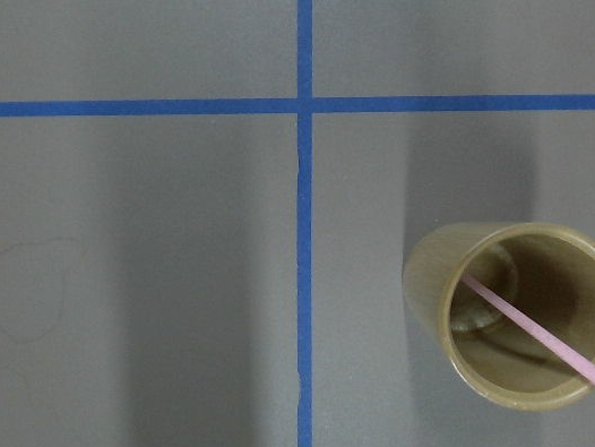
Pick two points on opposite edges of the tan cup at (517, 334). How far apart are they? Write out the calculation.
Actual size ~ 7.9 cm
Opposite edges: (517, 224), (517, 407)
Size in pixels = 407 - 224 = 183 px
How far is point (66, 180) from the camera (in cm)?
36.0
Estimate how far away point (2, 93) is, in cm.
35.8
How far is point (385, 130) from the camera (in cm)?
35.0
